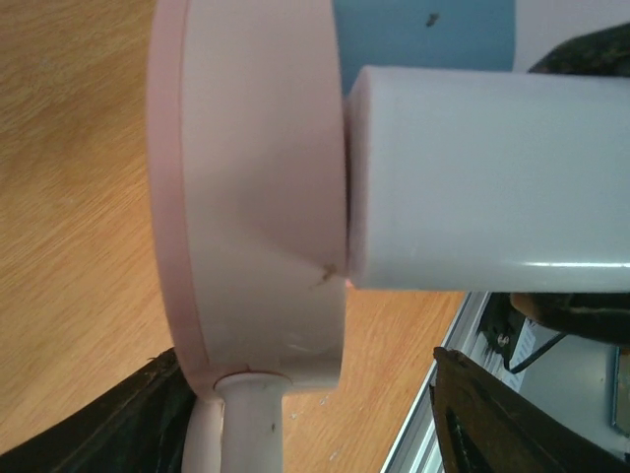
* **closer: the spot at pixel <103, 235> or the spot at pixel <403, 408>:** spot at pixel <103, 235>
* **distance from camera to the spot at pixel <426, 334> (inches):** 15.8
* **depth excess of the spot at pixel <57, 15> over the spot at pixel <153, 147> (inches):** 6.9
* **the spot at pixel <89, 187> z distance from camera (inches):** 8.9
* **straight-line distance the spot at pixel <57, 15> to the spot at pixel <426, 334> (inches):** 15.7
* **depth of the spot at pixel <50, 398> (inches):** 8.0
